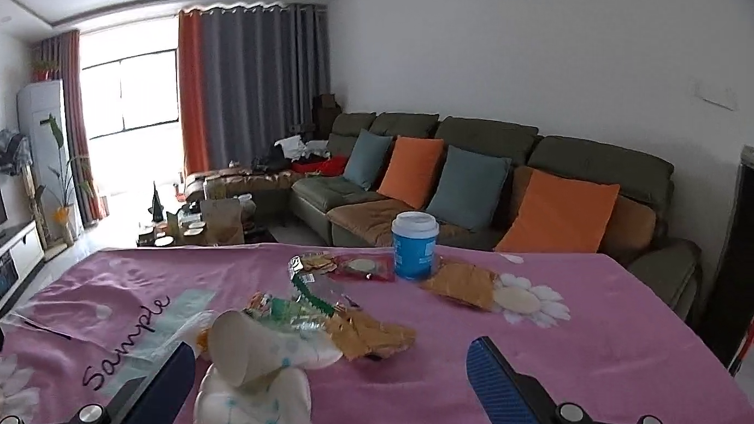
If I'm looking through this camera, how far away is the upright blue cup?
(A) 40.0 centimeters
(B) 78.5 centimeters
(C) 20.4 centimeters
(A) 40.0 centimeters
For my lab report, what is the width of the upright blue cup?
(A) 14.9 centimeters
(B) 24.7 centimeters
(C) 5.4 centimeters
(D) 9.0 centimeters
(C) 5.4 centimeters
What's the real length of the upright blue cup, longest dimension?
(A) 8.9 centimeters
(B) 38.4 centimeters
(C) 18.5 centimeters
(A) 8.9 centimeters
